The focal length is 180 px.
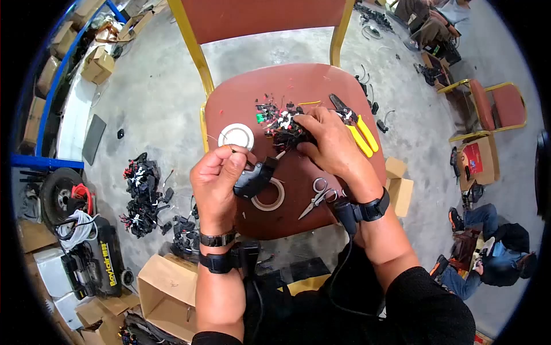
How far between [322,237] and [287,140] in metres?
0.624

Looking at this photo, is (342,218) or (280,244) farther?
(280,244)

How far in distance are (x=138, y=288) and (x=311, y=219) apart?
2.612 feet

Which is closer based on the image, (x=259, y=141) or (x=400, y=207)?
(x=259, y=141)

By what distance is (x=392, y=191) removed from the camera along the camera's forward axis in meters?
0.802

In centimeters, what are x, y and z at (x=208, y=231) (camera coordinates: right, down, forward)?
(-10.4, 8.1, 23.1)

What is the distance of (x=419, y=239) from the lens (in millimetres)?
835

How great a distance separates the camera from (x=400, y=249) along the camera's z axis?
253 mm

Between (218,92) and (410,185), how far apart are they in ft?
2.930

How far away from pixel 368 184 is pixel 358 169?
0.102 feet

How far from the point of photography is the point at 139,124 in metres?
0.742

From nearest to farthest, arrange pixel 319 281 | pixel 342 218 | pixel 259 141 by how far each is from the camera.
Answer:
pixel 342 218 < pixel 259 141 < pixel 319 281

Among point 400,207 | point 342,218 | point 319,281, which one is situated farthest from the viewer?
point 400,207

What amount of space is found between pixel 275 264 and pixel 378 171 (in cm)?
66.7

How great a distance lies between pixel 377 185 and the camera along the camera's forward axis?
0.270 meters

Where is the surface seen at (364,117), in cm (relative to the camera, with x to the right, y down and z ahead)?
(19.8, -13.6, 36.4)

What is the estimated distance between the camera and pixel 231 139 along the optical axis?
0.328 metres

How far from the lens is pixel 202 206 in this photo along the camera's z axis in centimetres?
21.8

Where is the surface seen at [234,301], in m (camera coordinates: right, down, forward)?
(-0.079, 0.218, 0.242)

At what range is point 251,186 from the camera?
0.821ft

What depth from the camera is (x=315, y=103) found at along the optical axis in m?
0.359

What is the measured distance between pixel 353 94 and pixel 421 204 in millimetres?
970
